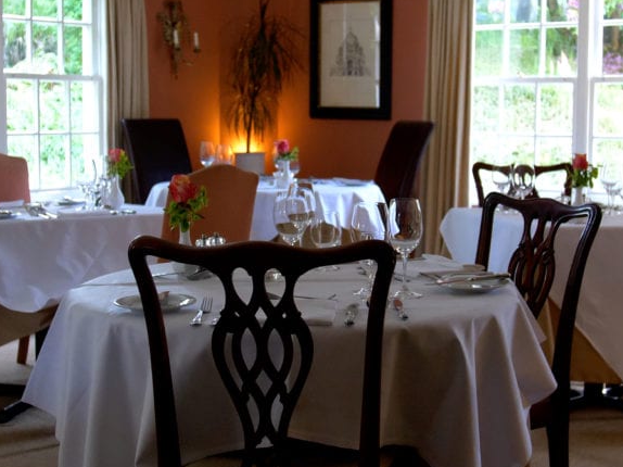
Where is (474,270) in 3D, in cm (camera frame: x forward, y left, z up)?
(282, -48, -11)

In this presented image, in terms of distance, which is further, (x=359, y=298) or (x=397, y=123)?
(x=397, y=123)

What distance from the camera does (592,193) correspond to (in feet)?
17.5

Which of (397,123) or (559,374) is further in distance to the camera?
(397,123)

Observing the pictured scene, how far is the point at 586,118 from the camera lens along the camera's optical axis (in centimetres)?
664

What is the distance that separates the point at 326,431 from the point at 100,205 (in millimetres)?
2603

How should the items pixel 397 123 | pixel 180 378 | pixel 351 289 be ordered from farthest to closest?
1. pixel 397 123
2. pixel 351 289
3. pixel 180 378

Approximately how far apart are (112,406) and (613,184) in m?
3.01

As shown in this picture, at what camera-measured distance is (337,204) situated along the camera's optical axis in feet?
18.5

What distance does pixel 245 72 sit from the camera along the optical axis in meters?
7.48

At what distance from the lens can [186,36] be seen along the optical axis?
23.8 ft

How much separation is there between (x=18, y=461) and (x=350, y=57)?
449 centimetres

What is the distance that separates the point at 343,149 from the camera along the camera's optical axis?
7487 mm

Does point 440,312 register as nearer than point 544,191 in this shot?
Yes

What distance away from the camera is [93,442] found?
7.12 feet

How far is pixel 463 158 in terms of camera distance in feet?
22.4

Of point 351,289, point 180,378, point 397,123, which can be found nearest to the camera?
point 180,378

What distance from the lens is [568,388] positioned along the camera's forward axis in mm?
2864

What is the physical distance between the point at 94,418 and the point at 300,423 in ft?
1.52

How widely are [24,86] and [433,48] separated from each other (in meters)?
2.84

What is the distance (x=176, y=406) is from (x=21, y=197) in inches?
125

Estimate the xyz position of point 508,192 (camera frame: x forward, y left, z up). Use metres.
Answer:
(4.65, -0.95, 0.20)

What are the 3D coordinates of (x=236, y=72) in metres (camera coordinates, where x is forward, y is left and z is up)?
(7.52, 0.59, 1.26)
